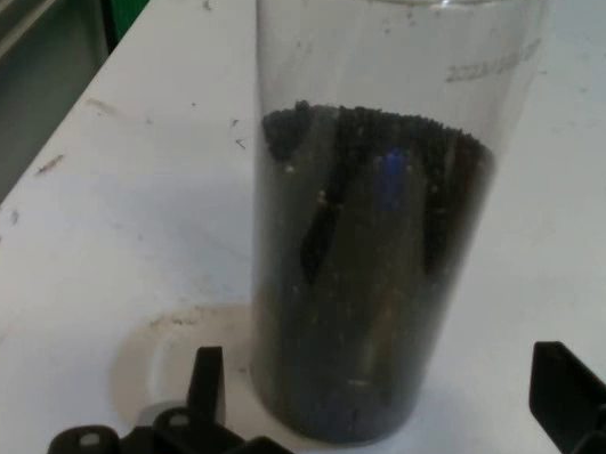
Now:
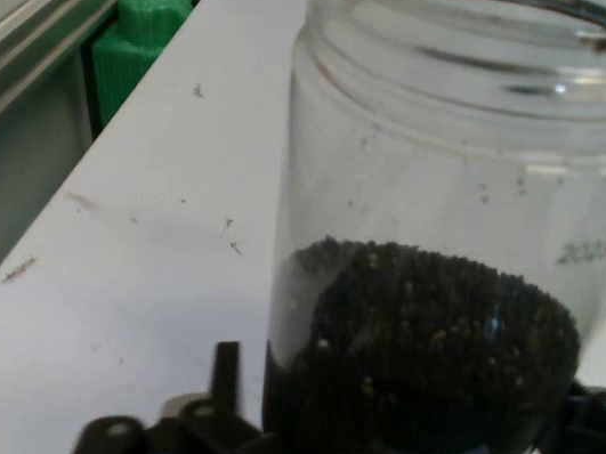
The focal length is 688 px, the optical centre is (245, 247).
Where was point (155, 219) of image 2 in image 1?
[168, 121]
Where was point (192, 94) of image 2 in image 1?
[201, 7]
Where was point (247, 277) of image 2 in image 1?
[250, 169]
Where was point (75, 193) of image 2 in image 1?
[95, 99]
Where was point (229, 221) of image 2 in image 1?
[235, 121]
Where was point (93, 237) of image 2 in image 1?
[112, 137]
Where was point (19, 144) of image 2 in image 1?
[41, 69]
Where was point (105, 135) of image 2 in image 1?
[120, 47]
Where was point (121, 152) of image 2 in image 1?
[135, 63]
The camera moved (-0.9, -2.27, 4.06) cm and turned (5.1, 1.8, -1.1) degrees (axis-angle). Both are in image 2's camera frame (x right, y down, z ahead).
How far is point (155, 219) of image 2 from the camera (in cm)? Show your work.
In image 1: (168, 121)
Lens distortion: small
Corrected for the turn = (168, 121) rotated by (-5.1, -1.8, 1.1) degrees = (149, 181)
Disparity in y = 181 - 219 = -38 px
Pixels from centre = 181 - 247 = -66 px
Depth = (focal length × move down - pixels from centre × move ahead) / disparity = (688 × (-2.27) - (-66) × 4.06) / (-38) = (-1561.76 - (-267.96)) / (-38) = -1293.8 / (-38) = 34.0 cm
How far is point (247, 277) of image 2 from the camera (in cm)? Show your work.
In image 1: (250, 169)
Lens distortion: small
Corrected for the turn = (250, 169) rotated by (-5.1, -1.8, 1.1) degrees = (229, 230)
Disparity in y = 230 - 277 = -47 px
Pixels from centre = 230 - 247 = -17 px
Depth = (focal length × move down - pixels from centre × move ahead) / disparity = (688 × (-2.27) - (-17) × 4.06) / (-47) = (-1561.76 - (-69.02)) / (-47) = -1492.74 / (-47) = 31.8 cm
